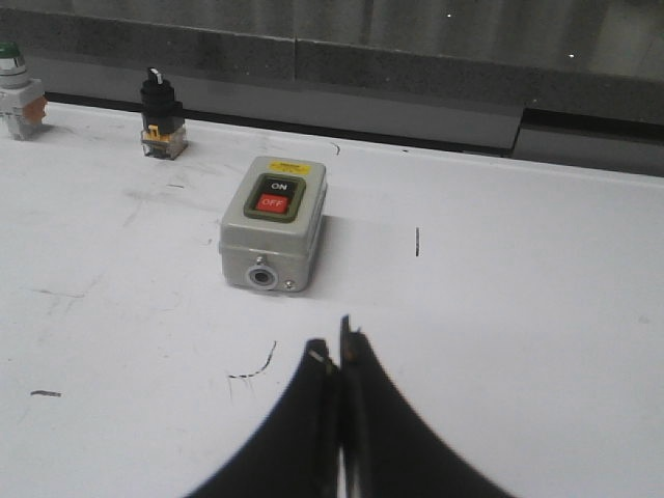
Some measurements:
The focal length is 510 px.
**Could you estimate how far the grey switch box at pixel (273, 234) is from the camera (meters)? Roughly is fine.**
0.31 meters.

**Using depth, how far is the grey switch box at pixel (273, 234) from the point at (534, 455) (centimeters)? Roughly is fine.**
Straight line: 18 centimeters.

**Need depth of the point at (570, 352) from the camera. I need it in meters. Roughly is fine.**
It's roughly 0.31 meters from the lens.

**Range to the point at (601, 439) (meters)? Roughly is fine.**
I'd estimate 0.27 meters.

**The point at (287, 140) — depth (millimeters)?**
That's 521 millimeters.

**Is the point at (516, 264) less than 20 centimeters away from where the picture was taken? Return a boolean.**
false

